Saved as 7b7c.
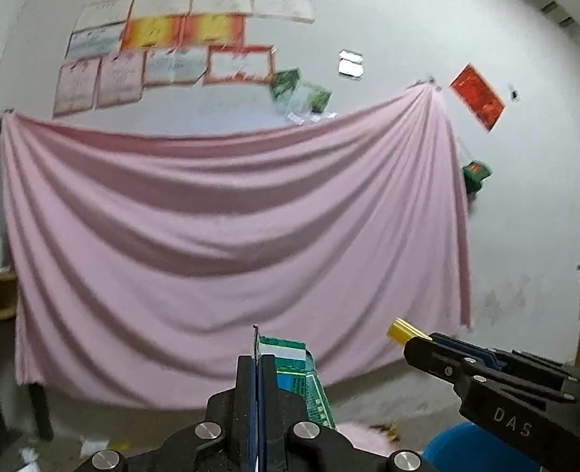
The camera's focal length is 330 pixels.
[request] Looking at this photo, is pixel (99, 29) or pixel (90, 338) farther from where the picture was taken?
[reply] pixel (99, 29)
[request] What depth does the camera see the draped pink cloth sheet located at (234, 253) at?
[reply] 107.3 cm
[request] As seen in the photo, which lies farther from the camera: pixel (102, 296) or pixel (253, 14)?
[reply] pixel (253, 14)
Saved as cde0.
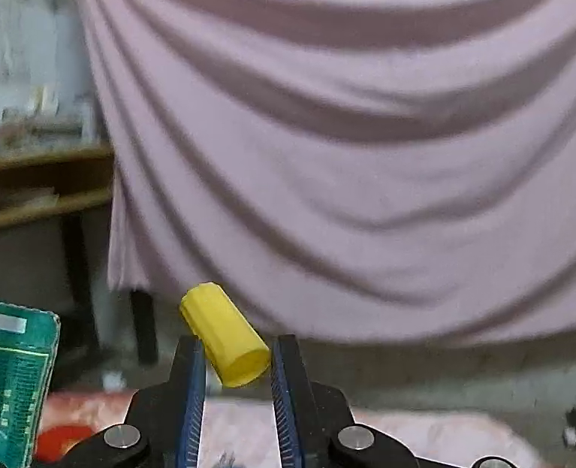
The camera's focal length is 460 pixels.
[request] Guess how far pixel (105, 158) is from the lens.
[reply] 117.8 cm
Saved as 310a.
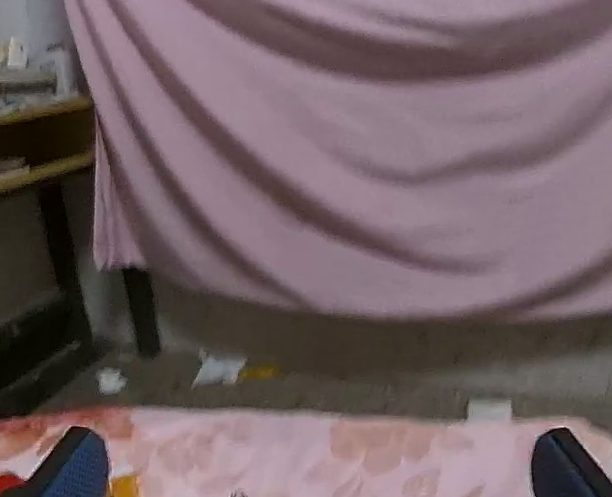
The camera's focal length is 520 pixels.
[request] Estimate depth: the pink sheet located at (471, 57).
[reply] 84.8 cm
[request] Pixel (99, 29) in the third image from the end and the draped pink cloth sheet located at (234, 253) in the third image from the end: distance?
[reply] 122.4 cm
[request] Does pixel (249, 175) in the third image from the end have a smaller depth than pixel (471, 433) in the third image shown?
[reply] no
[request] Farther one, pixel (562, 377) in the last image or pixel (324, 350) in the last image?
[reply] pixel (324, 350) in the last image
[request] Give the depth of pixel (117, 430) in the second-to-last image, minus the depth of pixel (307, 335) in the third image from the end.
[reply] -100.7 cm
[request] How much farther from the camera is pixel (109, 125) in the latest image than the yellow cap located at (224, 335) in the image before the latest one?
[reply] 95.1 cm
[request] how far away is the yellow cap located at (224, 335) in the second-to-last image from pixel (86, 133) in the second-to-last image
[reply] 129.7 cm
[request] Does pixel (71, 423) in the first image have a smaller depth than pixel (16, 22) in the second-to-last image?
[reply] yes
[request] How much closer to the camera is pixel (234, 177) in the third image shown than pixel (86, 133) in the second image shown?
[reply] 21.0 cm
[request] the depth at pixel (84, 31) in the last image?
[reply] 103.1 cm
